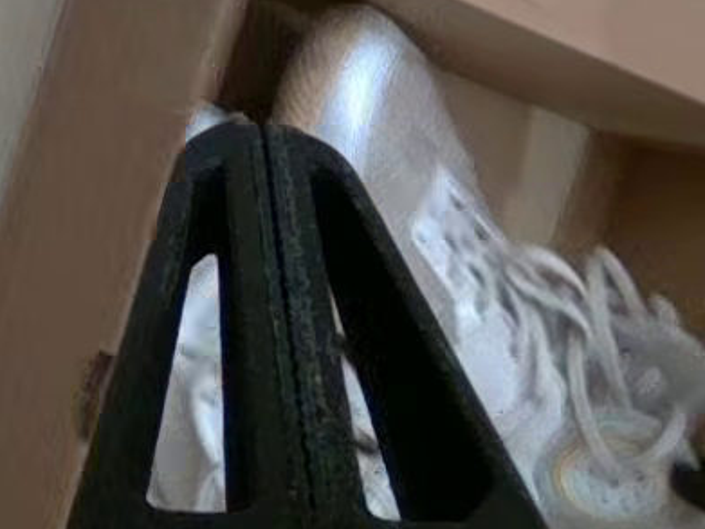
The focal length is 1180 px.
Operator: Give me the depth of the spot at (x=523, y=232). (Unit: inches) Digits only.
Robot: 22.3
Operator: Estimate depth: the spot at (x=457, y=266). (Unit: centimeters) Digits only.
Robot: 45.0
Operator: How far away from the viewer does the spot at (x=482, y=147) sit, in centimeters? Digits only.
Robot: 53.9
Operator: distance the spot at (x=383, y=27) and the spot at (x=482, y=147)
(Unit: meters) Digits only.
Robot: 0.131
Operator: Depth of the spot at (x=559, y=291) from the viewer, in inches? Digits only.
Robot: 19.6
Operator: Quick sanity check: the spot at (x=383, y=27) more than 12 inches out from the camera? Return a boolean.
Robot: True
